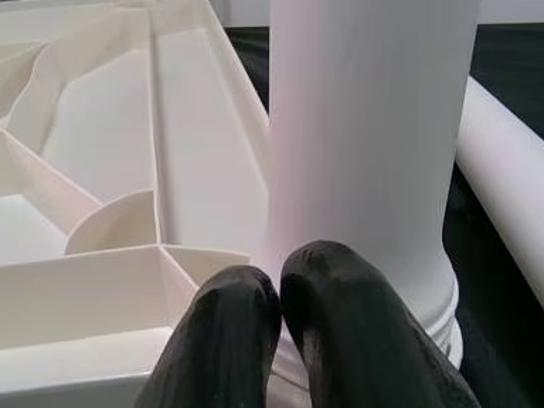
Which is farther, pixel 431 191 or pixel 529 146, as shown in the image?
pixel 529 146

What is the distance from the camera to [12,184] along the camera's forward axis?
0.722 ft

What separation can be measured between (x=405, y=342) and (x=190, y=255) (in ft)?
0.276

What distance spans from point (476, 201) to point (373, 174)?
0.197 meters

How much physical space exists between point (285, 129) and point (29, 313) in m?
0.082

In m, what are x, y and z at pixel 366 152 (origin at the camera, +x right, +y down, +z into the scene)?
(0.017, -0.009, 0.102)

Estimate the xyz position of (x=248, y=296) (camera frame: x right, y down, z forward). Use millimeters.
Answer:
(-3, 13, 79)

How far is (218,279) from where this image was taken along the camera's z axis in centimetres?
8.5

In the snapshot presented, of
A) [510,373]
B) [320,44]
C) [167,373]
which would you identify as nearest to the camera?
[167,373]

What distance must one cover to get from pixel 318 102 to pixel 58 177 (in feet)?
0.405

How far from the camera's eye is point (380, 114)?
0.100 meters

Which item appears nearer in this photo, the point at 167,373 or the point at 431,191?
the point at 167,373

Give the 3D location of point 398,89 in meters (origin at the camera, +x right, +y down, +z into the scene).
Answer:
(0.021, -0.019, 0.098)

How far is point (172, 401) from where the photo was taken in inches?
2.44

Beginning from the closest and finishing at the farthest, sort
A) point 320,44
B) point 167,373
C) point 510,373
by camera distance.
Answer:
1. point 167,373
2. point 320,44
3. point 510,373

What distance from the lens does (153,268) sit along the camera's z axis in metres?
0.141

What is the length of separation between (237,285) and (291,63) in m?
0.042

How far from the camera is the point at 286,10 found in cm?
9.9

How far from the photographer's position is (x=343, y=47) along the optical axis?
3.76 inches

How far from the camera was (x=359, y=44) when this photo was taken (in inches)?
3.73

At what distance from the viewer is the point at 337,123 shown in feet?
0.332

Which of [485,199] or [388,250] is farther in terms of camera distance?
[485,199]
